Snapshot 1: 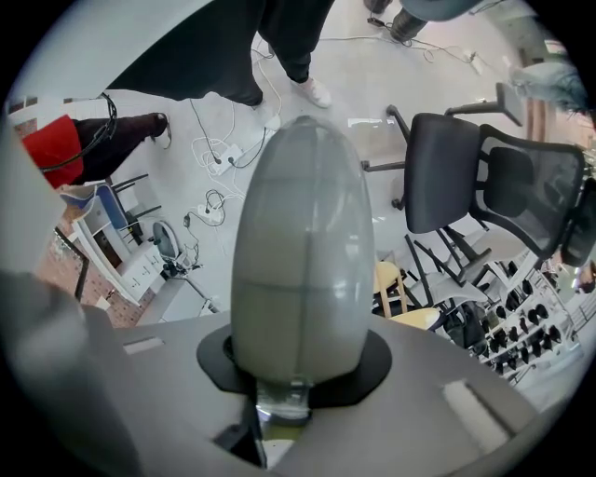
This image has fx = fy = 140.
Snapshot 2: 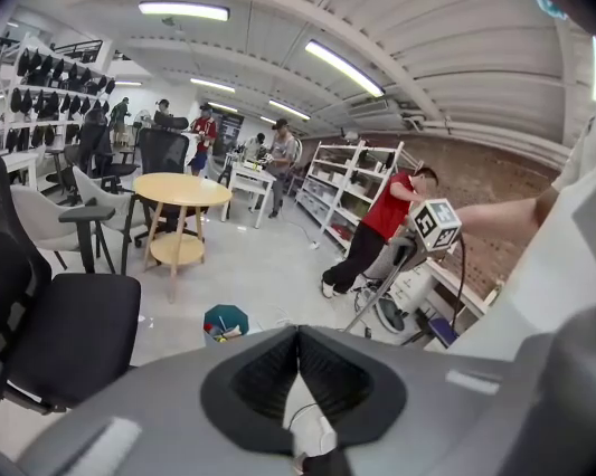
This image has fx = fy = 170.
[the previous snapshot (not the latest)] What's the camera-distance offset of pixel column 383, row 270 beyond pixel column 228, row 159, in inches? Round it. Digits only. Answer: 5
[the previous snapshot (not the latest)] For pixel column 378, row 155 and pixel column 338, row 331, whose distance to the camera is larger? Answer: pixel column 378, row 155
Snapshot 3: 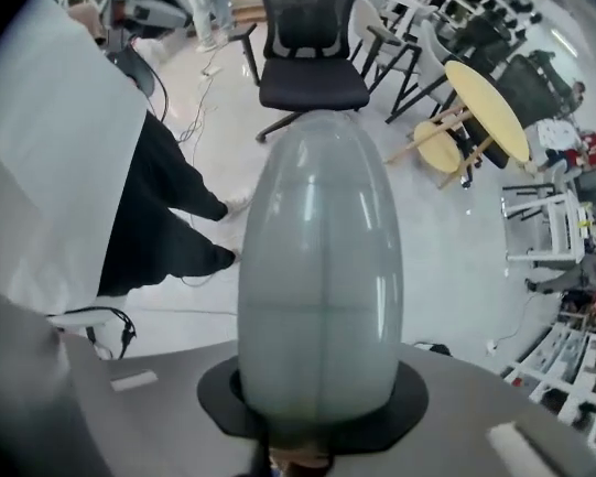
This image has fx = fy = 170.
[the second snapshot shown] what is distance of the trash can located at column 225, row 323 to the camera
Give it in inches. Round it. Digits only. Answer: 32
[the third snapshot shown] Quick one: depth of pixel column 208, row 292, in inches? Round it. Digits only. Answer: 38
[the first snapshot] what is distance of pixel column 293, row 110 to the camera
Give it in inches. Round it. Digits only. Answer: 26
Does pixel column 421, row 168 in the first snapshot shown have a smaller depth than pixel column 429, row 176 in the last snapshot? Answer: Yes
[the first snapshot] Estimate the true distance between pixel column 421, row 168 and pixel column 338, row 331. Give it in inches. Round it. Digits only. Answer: 25
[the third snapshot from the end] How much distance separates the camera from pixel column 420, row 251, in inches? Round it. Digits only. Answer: 44
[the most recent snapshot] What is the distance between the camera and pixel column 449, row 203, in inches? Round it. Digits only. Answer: 39
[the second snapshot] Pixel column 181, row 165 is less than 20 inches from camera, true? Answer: No
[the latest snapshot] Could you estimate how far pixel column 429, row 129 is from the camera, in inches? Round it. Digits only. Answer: 30
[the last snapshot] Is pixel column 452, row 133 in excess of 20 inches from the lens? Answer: Yes
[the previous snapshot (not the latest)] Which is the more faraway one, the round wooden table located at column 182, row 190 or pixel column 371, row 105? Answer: pixel column 371, row 105
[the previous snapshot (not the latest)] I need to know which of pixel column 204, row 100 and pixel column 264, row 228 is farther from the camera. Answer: pixel column 204, row 100
